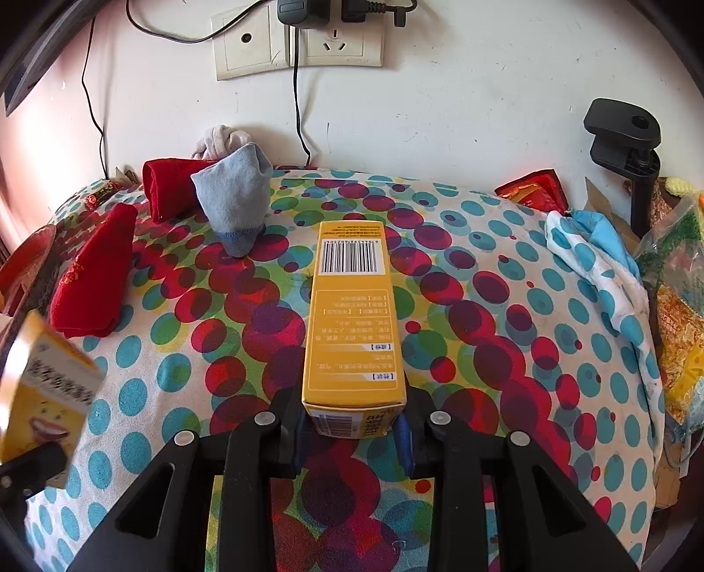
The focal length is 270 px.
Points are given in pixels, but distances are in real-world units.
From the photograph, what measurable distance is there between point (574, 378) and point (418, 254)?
138mm

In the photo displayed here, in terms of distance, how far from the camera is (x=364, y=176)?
252mm

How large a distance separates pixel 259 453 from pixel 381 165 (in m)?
0.271

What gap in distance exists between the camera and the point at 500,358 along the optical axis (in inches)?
5.22

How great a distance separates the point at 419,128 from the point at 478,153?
0.064 metres

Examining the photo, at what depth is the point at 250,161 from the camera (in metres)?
0.150

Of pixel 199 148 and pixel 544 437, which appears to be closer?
pixel 544 437

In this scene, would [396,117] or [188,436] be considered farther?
[396,117]

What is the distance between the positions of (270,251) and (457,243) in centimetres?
13.9

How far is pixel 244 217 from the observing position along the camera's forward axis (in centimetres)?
16.4

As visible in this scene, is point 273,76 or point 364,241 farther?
point 273,76

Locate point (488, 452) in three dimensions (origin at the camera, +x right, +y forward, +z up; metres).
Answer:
(0.042, 0.065, -0.046)

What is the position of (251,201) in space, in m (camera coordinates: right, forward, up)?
(-0.065, 0.160, 0.064)

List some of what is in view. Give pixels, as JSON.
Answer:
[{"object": "black clamp", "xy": [625, 132]}]

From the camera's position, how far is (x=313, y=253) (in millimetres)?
183

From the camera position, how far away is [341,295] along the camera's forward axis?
9.5 centimetres

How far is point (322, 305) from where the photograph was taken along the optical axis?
0.093 meters

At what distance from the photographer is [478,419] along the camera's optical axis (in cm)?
11.2
